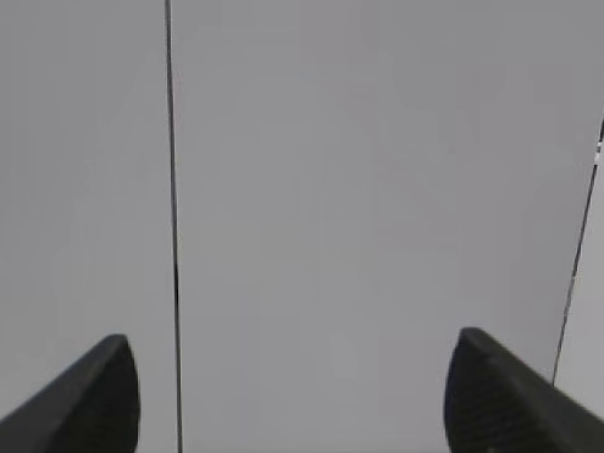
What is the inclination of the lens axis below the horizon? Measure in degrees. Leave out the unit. 16
